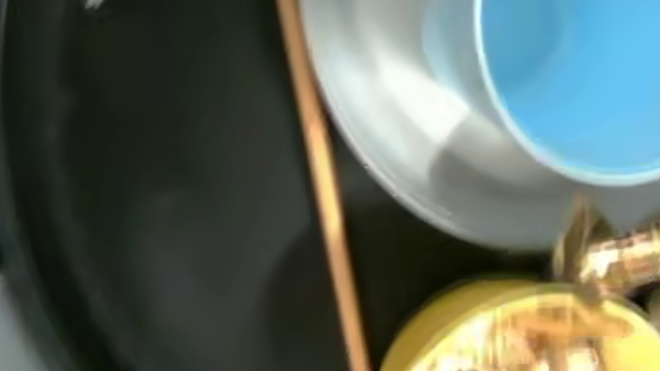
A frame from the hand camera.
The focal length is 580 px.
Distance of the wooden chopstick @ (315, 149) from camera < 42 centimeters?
yep

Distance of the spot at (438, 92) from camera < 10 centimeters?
nope

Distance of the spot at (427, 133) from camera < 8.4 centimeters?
nope

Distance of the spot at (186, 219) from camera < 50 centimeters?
yep

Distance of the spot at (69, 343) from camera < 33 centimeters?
yep

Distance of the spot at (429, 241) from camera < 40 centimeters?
yep

